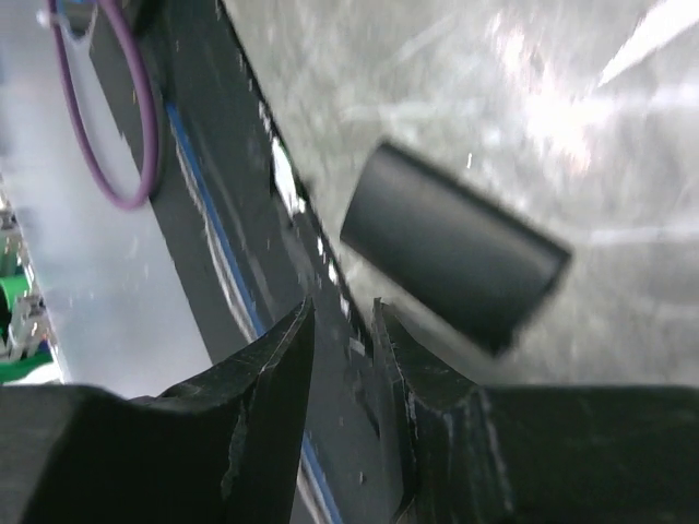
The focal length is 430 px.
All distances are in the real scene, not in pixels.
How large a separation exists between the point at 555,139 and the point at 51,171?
1.466 ft

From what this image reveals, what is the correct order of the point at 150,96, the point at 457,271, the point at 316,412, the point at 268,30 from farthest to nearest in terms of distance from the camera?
1. the point at 150,96
2. the point at 316,412
3. the point at 268,30
4. the point at 457,271

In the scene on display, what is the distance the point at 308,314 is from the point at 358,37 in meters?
0.09

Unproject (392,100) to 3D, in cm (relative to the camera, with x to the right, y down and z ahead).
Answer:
(1.1, -4.9, 13.2)

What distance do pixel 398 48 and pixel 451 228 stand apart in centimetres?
5.7

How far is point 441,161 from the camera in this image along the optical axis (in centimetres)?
12.5

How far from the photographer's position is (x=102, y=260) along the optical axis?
34.0 cm

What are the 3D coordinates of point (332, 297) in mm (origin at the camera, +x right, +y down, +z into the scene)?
(-10, 15, 166)

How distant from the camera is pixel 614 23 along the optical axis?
0.298 ft

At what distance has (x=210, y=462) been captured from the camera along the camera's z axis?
55 millimetres

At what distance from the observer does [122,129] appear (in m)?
0.26

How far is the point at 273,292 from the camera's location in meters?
0.19

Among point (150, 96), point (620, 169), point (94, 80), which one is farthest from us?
point (94, 80)

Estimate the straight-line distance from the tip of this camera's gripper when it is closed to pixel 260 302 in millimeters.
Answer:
63

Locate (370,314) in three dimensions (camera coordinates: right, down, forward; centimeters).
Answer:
(0.5, 2.0, 15.5)

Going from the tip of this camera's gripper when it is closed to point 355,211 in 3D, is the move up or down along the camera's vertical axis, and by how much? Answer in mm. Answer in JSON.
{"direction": "up", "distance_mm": 34}

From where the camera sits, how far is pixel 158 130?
0.23 metres

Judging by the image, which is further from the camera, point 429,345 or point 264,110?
point 264,110

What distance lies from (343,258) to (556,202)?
7.8cm

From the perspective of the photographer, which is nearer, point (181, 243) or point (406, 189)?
point (406, 189)

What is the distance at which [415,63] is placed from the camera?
125 millimetres

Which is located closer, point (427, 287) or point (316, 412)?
point (427, 287)

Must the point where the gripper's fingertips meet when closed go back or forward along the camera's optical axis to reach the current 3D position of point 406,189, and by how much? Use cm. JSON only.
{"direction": "back", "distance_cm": 2.2}

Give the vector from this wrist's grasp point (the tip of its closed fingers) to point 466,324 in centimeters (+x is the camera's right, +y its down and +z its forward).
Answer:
(3.7, 0.0, -2.5)

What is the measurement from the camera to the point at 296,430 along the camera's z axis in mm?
111

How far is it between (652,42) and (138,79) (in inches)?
9.01

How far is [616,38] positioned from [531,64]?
0.02 meters
